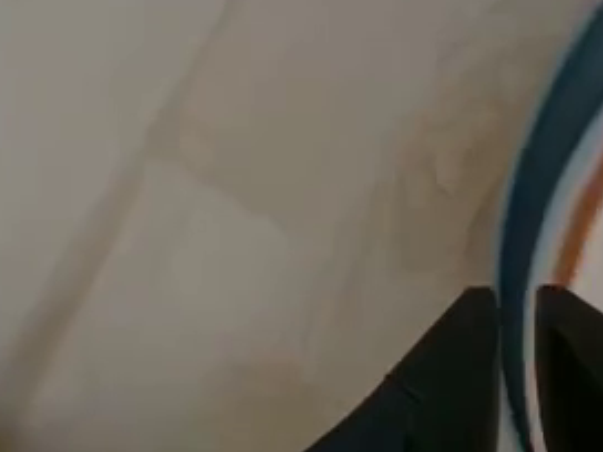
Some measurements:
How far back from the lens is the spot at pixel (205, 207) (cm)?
Its depth is about 24.0cm.
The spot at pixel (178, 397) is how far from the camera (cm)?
I'd say 25.3cm.
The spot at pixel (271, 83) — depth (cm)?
Roughly 22.8cm.
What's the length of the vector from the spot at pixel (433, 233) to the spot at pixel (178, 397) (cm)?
Around 10.2cm, point to point.
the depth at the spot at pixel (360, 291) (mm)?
Somewhere near 232mm.
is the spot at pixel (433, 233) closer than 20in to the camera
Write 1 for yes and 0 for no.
1
